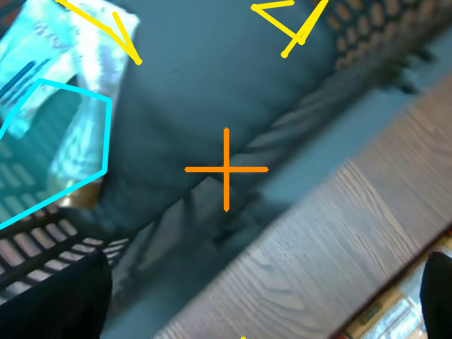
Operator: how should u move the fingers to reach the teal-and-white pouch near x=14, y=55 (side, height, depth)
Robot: Left by 22.6 cm, up by 1.4 cm, forward by 24.6 cm.
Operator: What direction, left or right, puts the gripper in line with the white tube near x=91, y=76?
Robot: Left.
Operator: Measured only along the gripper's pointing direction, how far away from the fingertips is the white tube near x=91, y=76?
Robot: ~24.6 cm.
